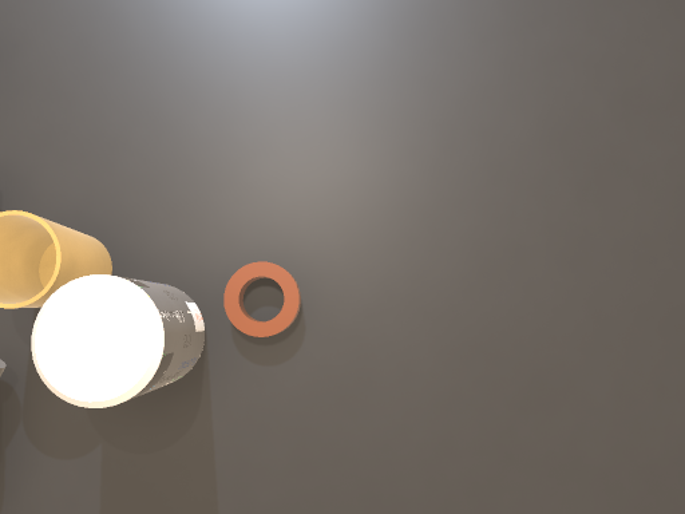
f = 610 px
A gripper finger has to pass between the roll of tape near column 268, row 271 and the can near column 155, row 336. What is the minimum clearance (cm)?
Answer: 2.0 cm
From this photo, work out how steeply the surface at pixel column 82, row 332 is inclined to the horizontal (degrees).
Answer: 0°
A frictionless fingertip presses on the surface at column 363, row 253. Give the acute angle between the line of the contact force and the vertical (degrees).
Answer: 0°
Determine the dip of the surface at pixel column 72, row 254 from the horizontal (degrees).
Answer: 88°
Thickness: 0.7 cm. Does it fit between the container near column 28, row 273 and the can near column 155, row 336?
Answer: yes
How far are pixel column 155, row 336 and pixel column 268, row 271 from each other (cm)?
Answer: 11.2 cm
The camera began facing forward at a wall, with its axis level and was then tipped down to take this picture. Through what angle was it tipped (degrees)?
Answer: 85°
